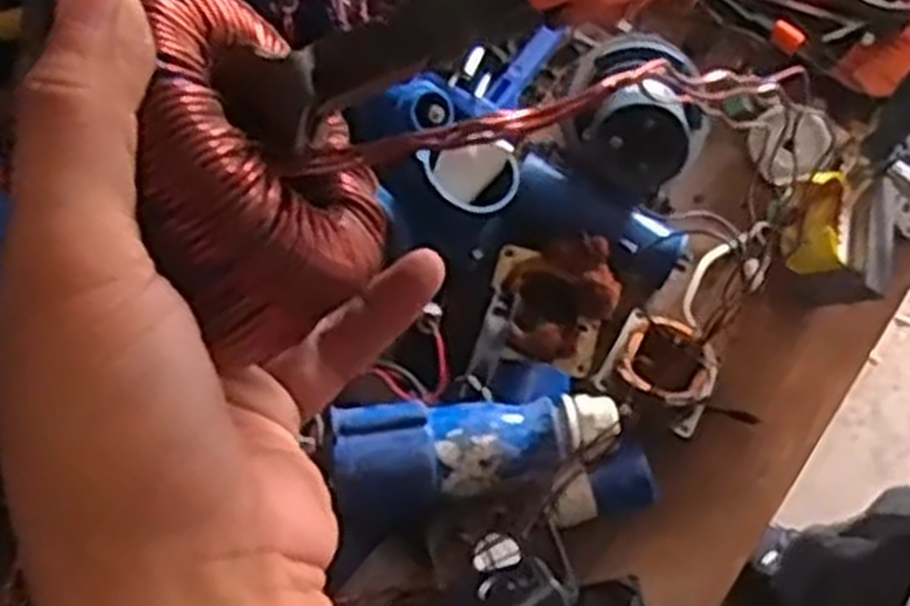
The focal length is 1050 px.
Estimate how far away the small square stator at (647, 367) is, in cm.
74.3
